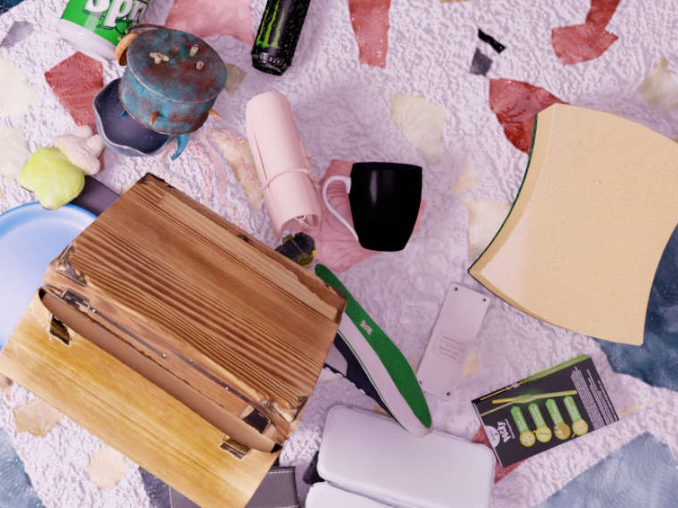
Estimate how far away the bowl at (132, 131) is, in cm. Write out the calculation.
Edge pixels: (100, 90), (159, 153)
Physical span across the line of sight ≈ 10.7 cm
Span in the image = √((159 - 100)² + (153 - 90)²) = 86 px
Focal length ≈ 830 px
Distance = focal length × physical span / span in the image = 830 × 10.7 / 86 = 103.3 cm
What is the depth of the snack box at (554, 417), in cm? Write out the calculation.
Edge pixels: (485, 434), (603, 384)
Physical span across the line of sight ≈ 15.4 cm
Span in the image = √((603 - 485)² + (434 - 384)²) = 128 px
Distance = focal length × physical span / span in the image = 830 × 15.4 / 128 = 99.9 cm
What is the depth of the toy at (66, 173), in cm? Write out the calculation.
Edge pixels: (99, 135), (37, 200)
Physical span across the line of sight ≈ 11.2 cm
Span in the image = √((99 - 37)² + (200 - 135)²) = 90 px
Distance = focal length × physical span / span in the image = 830 × 11.2 / 90 = 103.3 cm
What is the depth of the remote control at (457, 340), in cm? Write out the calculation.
Edge pixels: (471, 289), (430, 394)
Physical span across the line of sight ≈ 13.7 cm
Span in the image = √((471 - 430)² + (394 - 289)²) = 113 px
Distance = focal length × physical span / span in the image = 830 × 13.7 / 113 = 100.6 cm
